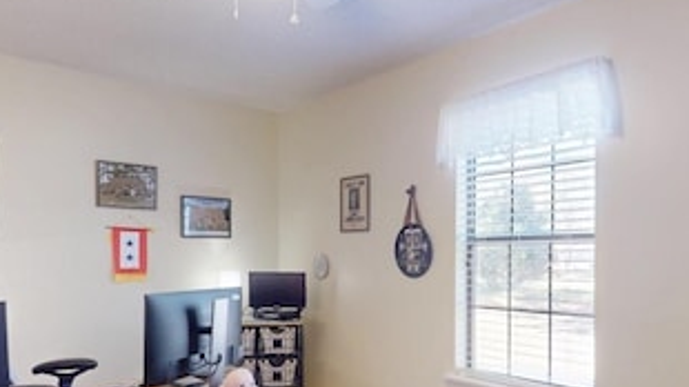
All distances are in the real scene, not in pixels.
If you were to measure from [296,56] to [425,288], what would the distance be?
1673 millimetres

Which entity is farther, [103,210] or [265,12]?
[103,210]

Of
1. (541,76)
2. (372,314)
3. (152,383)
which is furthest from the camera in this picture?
(372,314)

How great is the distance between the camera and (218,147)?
4602mm

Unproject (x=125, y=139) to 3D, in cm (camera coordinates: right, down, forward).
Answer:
(-156, -36, 414)

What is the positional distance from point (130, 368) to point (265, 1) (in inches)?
108

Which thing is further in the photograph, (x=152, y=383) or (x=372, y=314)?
(x=372, y=314)

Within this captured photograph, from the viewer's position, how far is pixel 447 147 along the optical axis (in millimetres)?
3314

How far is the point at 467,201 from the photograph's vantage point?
3286 mm

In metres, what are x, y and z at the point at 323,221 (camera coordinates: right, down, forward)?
(-0.15, 0.24, 4.37)

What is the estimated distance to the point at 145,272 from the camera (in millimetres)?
4100

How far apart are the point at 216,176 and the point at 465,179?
216 centimetres

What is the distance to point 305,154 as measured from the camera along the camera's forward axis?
15.2 feet

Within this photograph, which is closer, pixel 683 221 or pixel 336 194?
pixel 683 221

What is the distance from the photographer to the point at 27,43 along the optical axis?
140 inches

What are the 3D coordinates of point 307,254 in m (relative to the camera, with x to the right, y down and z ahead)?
(-0.28, 0.53, 4.51)

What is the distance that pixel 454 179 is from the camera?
3311mm

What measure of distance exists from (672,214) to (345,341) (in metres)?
2.48

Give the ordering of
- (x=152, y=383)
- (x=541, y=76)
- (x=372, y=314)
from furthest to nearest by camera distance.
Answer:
(x=372, y=314) → (x=541, y=76) → (x=152, y=383)

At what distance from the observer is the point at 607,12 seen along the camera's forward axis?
8.57 feet

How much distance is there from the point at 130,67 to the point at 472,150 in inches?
93.3

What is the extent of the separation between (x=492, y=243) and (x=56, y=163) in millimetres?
2912

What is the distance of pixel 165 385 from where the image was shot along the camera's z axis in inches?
89.7
